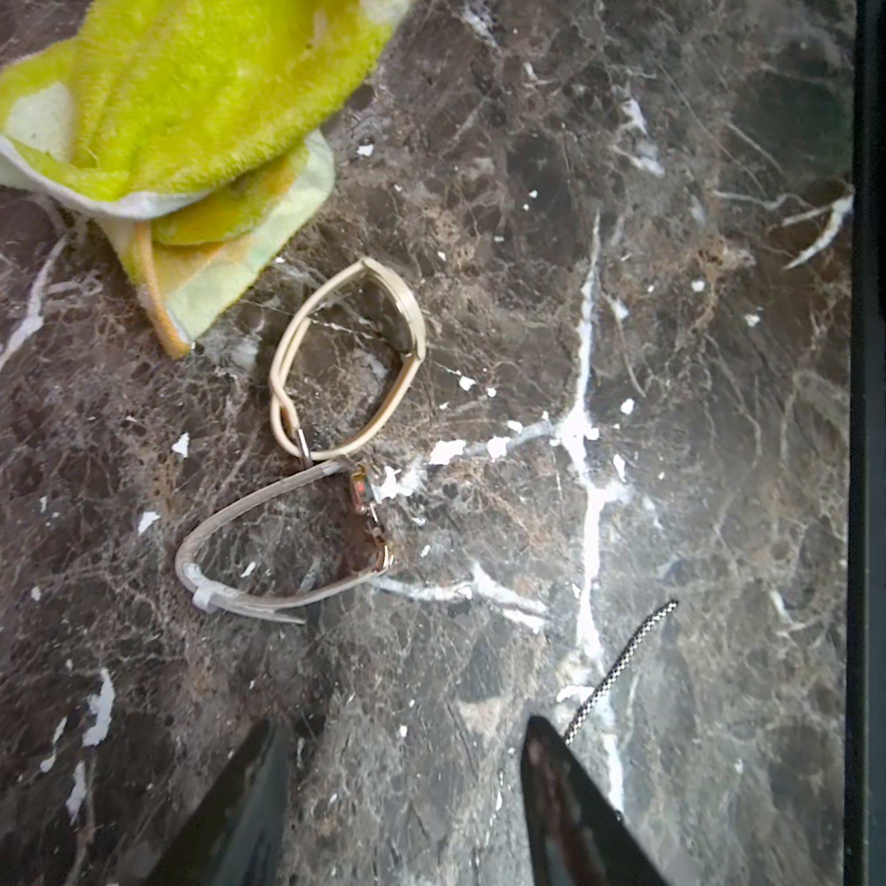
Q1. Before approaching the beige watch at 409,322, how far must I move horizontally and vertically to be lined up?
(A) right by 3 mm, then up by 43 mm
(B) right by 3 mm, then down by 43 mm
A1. (A)

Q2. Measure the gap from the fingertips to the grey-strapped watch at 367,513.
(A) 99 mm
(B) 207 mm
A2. (A)

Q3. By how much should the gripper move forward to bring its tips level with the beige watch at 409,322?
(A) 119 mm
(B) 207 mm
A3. (A)

